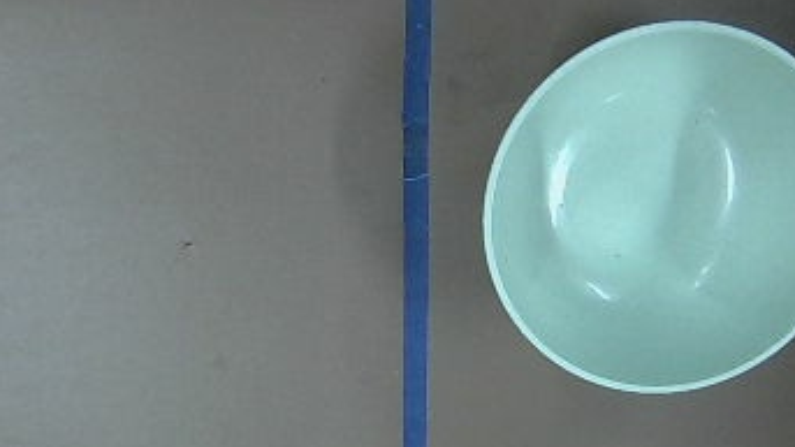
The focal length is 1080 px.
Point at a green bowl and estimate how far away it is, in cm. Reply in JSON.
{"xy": [673, 186], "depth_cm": 43.5}
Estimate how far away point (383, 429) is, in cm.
46.7
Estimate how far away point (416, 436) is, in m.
0.47
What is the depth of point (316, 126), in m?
0.43
